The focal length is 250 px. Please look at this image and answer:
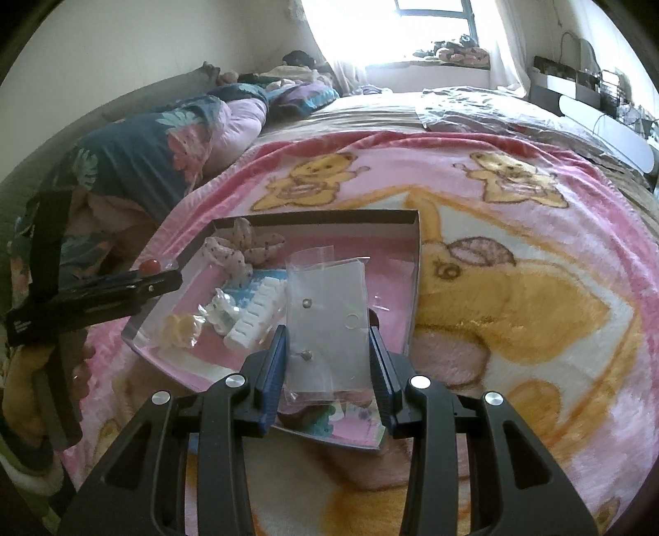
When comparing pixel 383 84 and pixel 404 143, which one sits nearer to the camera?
pixel 404 143

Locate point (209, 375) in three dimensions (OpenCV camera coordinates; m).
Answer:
(-0.109, 0.097, 0.203)

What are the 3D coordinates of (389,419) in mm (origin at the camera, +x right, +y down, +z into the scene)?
(19, 45, 66)

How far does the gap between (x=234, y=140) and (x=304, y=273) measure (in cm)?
69.5

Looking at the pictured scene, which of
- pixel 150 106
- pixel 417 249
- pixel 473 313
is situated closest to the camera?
pixel 473 313

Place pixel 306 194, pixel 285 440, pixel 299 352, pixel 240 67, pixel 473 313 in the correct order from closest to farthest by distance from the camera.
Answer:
pixel 299 352 < pixel 285 440 < pixel 473 313 < pixel 306 194 < pixel 240 67

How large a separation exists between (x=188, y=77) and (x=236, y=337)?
2.09 m

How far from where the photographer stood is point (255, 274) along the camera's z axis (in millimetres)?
284

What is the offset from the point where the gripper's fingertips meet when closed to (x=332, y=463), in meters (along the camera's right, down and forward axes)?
(0.003, 0.093, 0.006)

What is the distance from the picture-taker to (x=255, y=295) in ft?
0.69

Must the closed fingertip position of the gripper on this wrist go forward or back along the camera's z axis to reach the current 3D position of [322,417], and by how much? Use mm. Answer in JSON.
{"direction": "forward", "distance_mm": 30}

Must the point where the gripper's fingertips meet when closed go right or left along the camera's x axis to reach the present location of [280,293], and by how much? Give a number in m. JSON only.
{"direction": "left", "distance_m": 0.040}

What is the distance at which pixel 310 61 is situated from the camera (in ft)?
6.10

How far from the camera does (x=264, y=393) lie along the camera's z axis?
0.07 m

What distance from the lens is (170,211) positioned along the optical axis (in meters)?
0.45

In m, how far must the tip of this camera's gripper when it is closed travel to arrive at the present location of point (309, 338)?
0.01

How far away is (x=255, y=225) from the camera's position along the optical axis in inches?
13.00

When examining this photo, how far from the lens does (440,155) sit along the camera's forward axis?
1.367 ft

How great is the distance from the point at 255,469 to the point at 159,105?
180.6 centimetres

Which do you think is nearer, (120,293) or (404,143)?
(120,293)

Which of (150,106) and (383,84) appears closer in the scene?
(150,106)

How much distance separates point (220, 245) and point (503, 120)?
0.84 meters

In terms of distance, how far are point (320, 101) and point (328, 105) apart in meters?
0.07

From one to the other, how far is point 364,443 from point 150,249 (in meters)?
0.48

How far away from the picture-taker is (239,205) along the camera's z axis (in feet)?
1.47

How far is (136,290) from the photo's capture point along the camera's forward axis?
14.6cm

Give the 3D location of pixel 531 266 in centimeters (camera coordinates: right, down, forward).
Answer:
(21.5, -0.4, 20.1)
